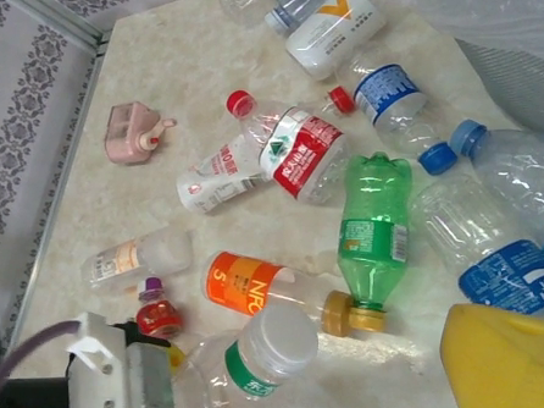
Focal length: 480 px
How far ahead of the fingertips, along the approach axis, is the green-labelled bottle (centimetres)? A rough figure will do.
~28 centimetres
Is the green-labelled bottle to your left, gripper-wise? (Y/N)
N
